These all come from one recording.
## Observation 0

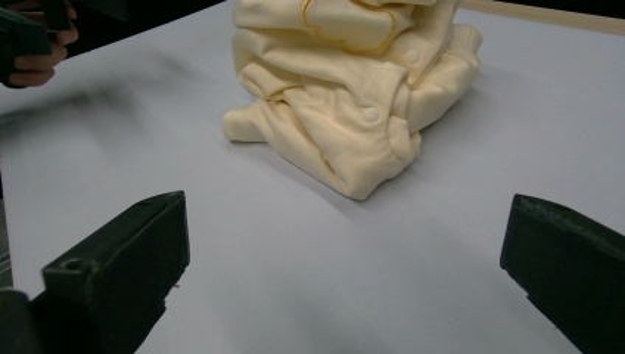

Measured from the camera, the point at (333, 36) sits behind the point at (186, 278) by 3.0 centimetres.
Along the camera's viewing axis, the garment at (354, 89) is 19.5 centimetres out.
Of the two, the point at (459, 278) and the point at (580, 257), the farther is the point at (459, 278).
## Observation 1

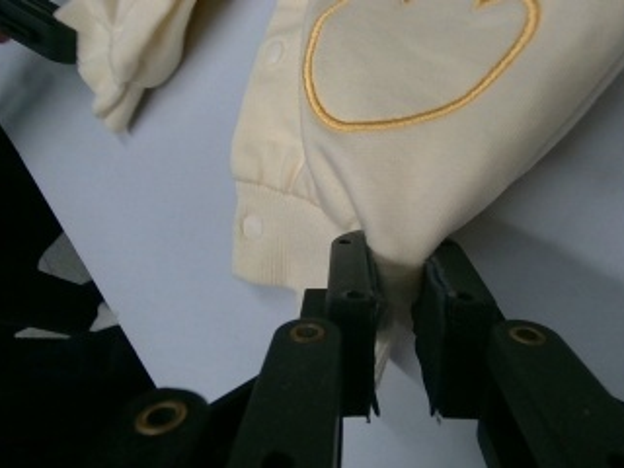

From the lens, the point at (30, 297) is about 48.1 centimetres away.
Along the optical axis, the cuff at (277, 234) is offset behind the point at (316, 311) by 6.6 centimetres.
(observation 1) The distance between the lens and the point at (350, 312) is 7.2 centimetres.
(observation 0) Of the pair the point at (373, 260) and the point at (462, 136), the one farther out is the point at (462, 136).
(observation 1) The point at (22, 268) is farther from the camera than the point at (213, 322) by 30.3 centimetres.
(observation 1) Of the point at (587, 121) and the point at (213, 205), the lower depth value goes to the point at (587, 121).
